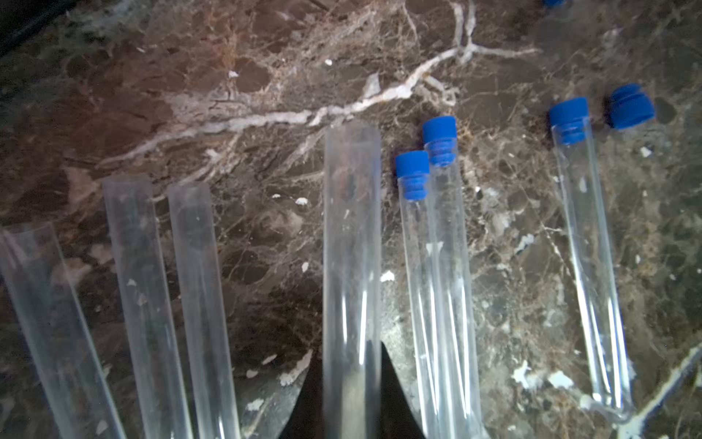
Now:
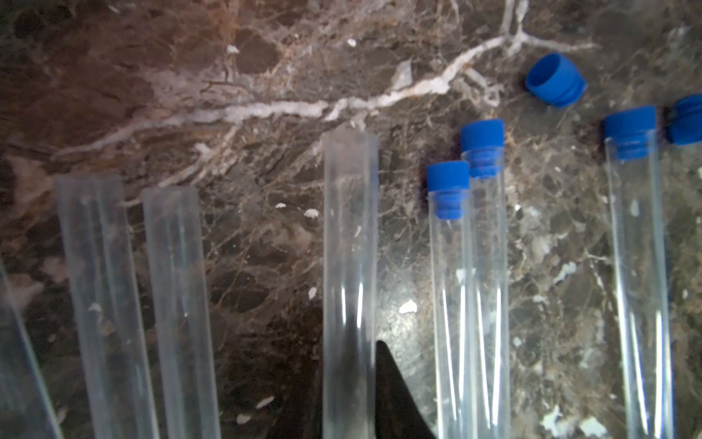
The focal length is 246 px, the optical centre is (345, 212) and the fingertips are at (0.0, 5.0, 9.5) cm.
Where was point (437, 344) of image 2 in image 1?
[412, 307]
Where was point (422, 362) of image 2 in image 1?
[401, 324]
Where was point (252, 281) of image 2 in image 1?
[255, 258]
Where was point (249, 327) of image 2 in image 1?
[253, 297]
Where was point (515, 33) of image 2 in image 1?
[466, 45]
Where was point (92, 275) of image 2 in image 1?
[129, 257]
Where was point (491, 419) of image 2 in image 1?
[462, 372]
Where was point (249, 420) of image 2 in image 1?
[257, 374]
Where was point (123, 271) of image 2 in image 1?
[153, 253]
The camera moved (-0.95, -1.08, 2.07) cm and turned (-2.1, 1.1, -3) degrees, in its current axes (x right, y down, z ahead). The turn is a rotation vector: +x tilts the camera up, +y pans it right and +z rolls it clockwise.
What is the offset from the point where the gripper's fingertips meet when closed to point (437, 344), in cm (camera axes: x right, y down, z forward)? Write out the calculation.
In image 1: (412, 307)
Lens distortion: small
With the camera's turn undone = (412, 307) rotated by (2.1, -1.1, 3) degrees = (401, 300)
Shift in y = 300 − 344 = -44 px
Pixels from centre = 300 − 212 = 88 px
Depth = (focal length × move down − pixels from centre × move ahead) ÷ shift = (246 × (-1.08) − 88 × 2.07) ÷ (-44) = (-265.68 − 182.16) ÷ (-44) = -447.84 ÷ (-44) = 10.2 cm
Right of the camera ≈ 3.8 cm
Down from the camera ≈ 5.1 cm
Offset = (right, down, depth) − fingertips = (3.8, 5.1, 10.2) − (0.0, 5.0, 9.5) = (3.8, 0.1, 0.7) cm
Between the fingers? maybe
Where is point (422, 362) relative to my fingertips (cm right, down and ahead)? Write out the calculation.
In image 1: (401, 324)
Lens distortion: small
With the camera's turn undone = (401, 324) rotated by (2.1, -1.1, 3) degrees = (390, 315)
Shift in y = 315 − 362 = -47 px
Pixels from centre = 315 − 212 = 103 px
Depth = (focal length × move down − pixels from centre × move ahead) ÷ shift = (246 × (-1.08) − 103 × 2.07) ÷ (-47) = (-265.68 − 213.21) ÷ (-47) = -478.89 ÷ (-47) = 10.2 cm
Right of the camera ≈ 3.2 cm
Down from the camera ≈ 5.8 cm
Offset = (right, down, depth) − fingertips = (3.2, 5.8, 10.2) − (0.0, 5.0, 9.5) = (3.2, 0.8, 0.7) cm
Between the fingers? maybe
